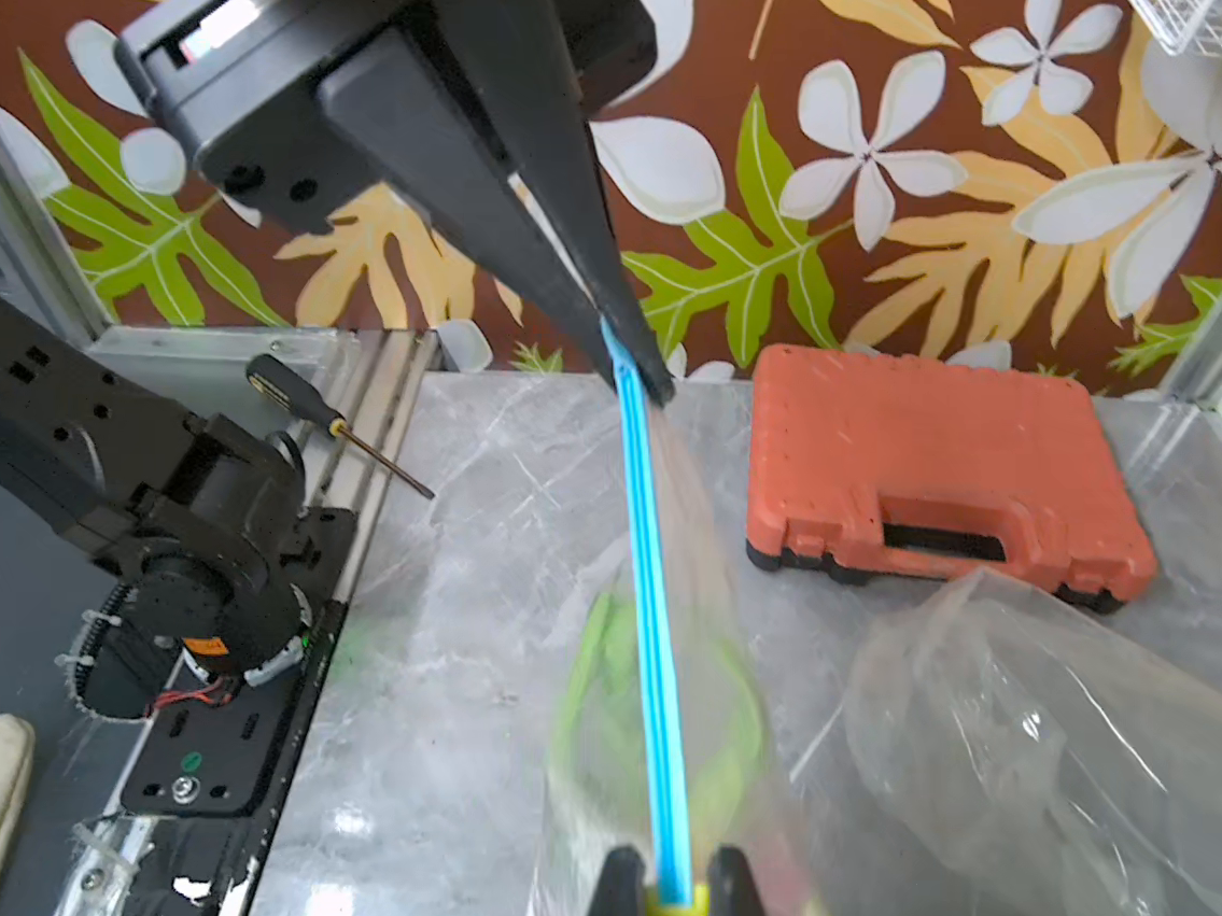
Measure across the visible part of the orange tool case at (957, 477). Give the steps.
True span ≈ 26.7 cm
Edges: (750, 455), (1128, 496)
Span in the image = √((1128 - 750)² + (496 - 455)²) = 380 px
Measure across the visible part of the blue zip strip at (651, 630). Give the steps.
True span ≈ 9.3 cm
Edges: (624, 347), (679, 905)
Span in the image = √((679 - 624)² + (905 - 347)²) = 561 px
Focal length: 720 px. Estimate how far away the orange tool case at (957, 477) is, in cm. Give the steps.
Depth = focal length · true span / span in the image = 720 · 26.7 / 380 = 50.6 cm
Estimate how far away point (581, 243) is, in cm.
14.0
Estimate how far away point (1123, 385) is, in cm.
72.7
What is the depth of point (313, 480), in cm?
55.1
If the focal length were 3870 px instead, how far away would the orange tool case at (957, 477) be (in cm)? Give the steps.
Depth = focal length · true span / span in the image = 3870 · 26.7 / 380 = 271.9 cm
